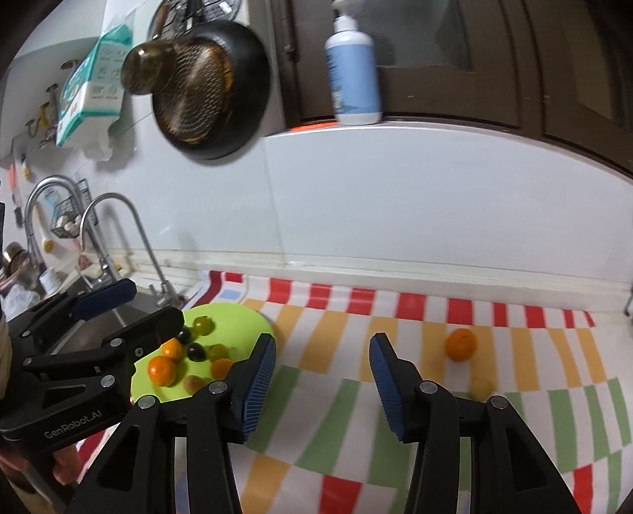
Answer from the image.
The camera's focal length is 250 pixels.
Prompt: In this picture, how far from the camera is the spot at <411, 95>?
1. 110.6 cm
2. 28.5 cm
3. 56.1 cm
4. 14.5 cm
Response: 2. 28.5 cm

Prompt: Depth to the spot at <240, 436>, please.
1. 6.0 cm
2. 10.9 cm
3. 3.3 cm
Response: 1. 6.0 cm

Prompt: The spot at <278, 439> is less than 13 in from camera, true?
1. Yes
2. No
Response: 1. Yes

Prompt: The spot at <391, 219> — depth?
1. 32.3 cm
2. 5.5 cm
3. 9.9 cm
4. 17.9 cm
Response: 1. 32.3 cm

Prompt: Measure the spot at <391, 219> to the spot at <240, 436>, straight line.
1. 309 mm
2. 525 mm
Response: 1. 309 mm

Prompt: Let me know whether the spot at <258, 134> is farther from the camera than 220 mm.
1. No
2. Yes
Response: 2. Yes

